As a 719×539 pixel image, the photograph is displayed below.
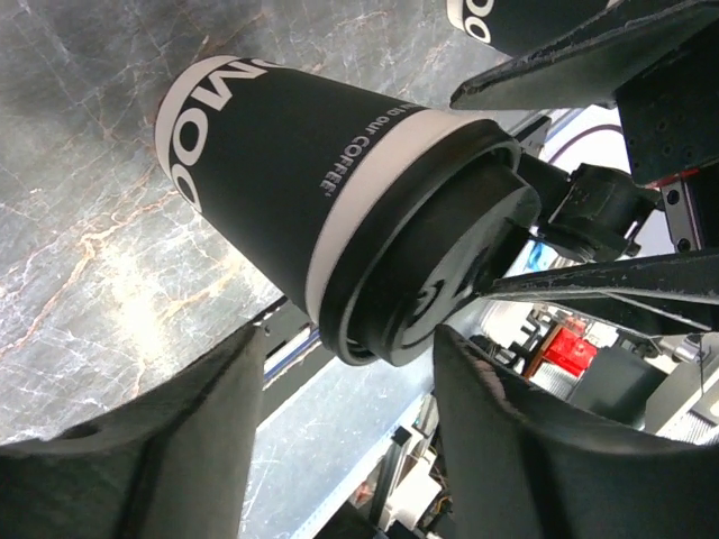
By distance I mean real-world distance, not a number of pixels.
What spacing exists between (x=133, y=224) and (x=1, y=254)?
4.8 cm

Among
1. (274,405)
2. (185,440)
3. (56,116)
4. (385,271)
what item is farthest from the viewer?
(274,405)

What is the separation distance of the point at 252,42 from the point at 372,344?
13.7 cm

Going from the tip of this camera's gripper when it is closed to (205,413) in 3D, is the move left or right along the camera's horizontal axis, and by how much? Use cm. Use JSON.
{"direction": "left", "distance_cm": 2.4}

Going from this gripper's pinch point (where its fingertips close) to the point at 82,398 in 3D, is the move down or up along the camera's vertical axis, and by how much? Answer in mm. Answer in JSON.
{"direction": "down", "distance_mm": 41}

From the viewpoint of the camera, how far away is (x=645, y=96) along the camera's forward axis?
19.3cm

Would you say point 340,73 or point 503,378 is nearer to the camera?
point 503,378

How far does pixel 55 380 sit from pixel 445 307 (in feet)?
0.562

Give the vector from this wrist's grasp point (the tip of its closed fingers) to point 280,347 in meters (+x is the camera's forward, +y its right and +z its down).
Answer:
(0.202, -0.053, 0.038)

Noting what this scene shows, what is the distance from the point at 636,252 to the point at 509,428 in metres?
0.425

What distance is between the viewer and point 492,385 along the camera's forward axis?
0.094 m

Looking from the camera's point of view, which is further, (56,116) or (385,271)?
(56,116)

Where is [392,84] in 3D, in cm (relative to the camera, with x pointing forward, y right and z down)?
(29.0, 2.0, -11.0)

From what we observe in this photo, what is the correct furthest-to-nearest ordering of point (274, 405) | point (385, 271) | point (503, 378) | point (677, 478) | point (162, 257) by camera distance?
point (274, 405), point (162, 257), point (385, 271), point (503, 378), point (677, 478)

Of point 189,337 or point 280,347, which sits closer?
point 189,337

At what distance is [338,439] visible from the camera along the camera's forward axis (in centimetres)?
56.9

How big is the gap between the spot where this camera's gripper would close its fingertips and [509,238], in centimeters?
6.2

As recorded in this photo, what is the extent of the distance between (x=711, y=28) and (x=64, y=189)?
0.226 metres

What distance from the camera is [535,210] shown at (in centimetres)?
16.1

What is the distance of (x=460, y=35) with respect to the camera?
320 mm

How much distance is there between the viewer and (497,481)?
8.2 centimetres

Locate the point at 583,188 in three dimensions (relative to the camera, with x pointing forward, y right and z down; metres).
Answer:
(0.455, 0.209, -0.076)

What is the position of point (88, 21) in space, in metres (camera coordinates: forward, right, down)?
(0.147, -0.083, -0.076)

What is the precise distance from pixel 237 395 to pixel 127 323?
14.0cm

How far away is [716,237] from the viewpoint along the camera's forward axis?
7.26 inches

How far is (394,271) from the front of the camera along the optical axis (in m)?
0.128

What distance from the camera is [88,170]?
6.73 inches
